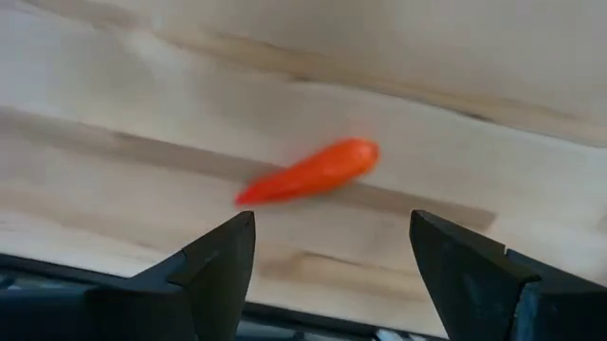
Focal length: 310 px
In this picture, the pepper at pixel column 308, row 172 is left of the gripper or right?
Left, no doubt.

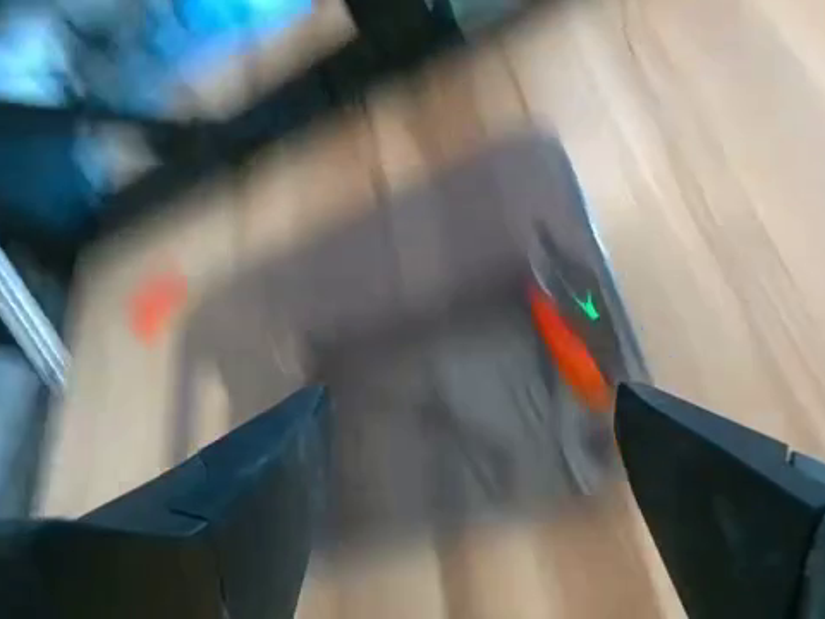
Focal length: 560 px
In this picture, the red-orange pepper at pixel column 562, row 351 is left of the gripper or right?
Right, no doubt.

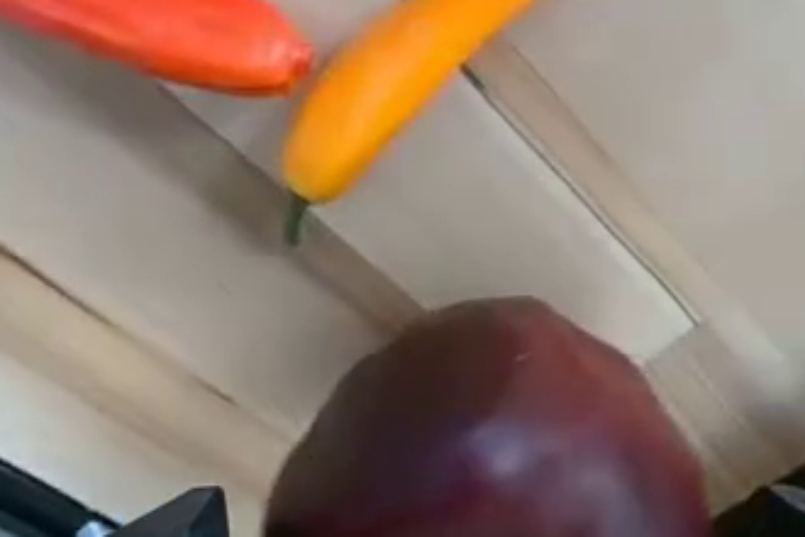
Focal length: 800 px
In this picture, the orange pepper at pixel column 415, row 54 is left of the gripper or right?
Left, no doubt.

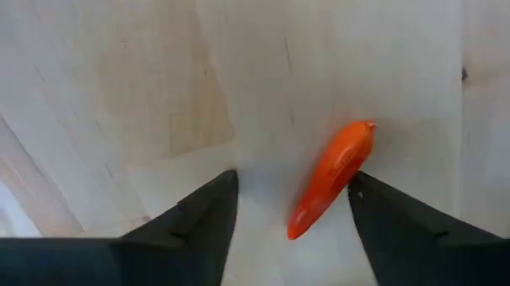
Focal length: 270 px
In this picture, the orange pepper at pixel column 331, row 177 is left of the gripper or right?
Right, no doubt.

